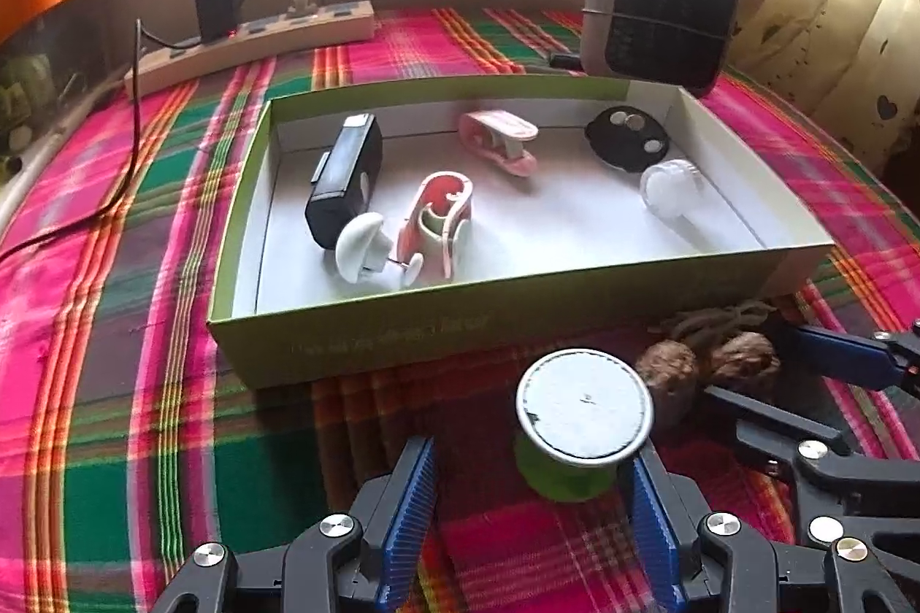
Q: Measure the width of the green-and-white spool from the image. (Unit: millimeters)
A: Roughly 32 mm.
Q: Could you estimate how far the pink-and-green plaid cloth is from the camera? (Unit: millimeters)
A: Roughly 107 mm.
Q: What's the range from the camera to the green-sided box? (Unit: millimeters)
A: Roughly 185 mm.
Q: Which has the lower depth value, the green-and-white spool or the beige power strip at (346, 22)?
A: The green-and-white spool.
